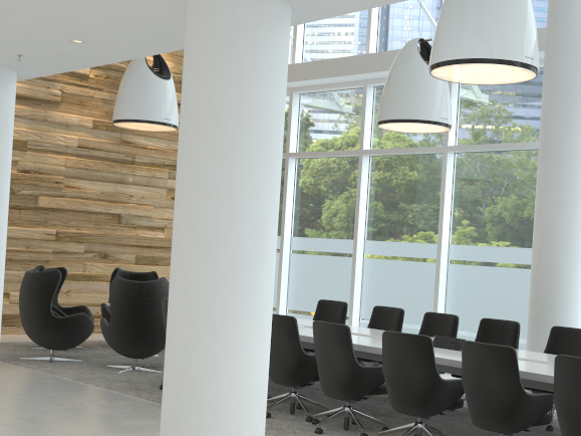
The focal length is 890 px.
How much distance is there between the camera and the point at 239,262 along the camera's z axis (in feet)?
17.4

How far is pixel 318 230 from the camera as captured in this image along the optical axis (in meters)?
14.6

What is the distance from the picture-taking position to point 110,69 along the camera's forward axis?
48.7 ft

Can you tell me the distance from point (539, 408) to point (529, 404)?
4.9 inches

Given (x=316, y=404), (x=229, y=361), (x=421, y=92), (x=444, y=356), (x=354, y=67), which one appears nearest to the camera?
(x=229, y=361)

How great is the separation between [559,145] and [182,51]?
752 cm

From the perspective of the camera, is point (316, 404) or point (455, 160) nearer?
point (316, 404)

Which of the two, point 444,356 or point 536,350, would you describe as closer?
point 444,356

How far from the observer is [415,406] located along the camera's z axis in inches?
275

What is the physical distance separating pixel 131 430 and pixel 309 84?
27.8ft

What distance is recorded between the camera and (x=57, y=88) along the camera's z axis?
14225 millimetres

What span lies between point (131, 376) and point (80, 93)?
597cm

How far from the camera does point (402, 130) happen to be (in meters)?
10.7

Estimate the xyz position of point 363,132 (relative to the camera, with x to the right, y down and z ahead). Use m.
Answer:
(1.14, -1.33, 13.89)

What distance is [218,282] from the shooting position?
5.28 m

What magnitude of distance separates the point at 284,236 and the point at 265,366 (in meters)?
9.47

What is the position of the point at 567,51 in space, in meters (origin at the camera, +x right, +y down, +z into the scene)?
(3.31, -1.98, 10.68)

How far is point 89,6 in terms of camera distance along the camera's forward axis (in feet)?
19.7

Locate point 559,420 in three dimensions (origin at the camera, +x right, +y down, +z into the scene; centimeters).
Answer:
(188, 141, 614)

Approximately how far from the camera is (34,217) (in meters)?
14.0

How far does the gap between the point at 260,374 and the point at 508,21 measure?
11.2 feet

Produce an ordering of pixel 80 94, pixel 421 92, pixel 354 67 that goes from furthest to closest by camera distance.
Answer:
pixel 80 94
pixel 354 67
pixel 421 92

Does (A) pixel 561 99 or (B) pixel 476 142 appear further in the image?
(B) pixel 476 142
